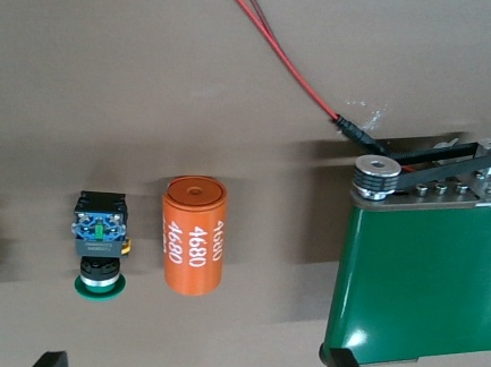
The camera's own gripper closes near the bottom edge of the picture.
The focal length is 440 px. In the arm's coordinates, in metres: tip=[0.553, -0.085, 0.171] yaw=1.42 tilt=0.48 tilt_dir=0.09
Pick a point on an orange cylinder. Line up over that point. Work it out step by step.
Orange cylinder: at (194, 199)
Where the gripper would land: (183, 150)
Error right in the picture ≈ 0.005 m
Error up in the picture ≈ -0.021 m
Picture right, in the arm's axes = (cos(yaw), sin(yaw)) = (cos(1.42), sin(1.42)) = (0.150, 0.989)
Picture up, in the arm's axes = (-sin(yaw), cos(yaw)) = (-0.989, 0.150)
Move = error right × picture right + error up × picture up = 0.005 × (0.150, 0.989) + (-0.021) × (-0.989, 0.150) = (0.022, 0.002) m
Target = tip + move = (0.553, -0.085) + (0.022, 0.002) = (0.575, -0.083) m
Length of the move = √(0.022² + 0.002²) = 0.022 m
Lined up to begin with (within 0.02 m)? 0.022 ≥ 0.02, so no
